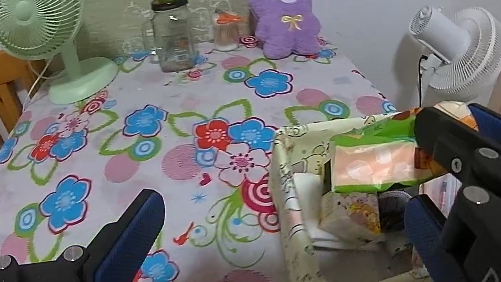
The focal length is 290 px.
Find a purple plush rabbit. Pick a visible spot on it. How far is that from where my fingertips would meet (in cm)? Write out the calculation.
Where the fingertips would meet: at (282, 185), depth: about 13.1 cm
Purple plush rabbit: at (288, 27), depth: about 56.8 cm
Forward = object depth - fingertip depth = 56.8 - 13.1 = 43.7 cm
Right of the fingertips: about 1.3 cm
Down from the fingertips: about -20.0 cm
Straight-line distance = sqrt(forward^2 + right^2 + down^2) = sqrt(43.7^2 + 1.3^2 + (-20.0)^2) = 48.1 cm
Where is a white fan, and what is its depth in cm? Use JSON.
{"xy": [467, 44], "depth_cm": 65.2}
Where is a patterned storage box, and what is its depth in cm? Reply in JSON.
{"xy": [302, 147], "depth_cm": 25.6}
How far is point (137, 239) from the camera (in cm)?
8.6
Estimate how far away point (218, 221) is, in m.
0.285
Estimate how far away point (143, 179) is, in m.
0.327
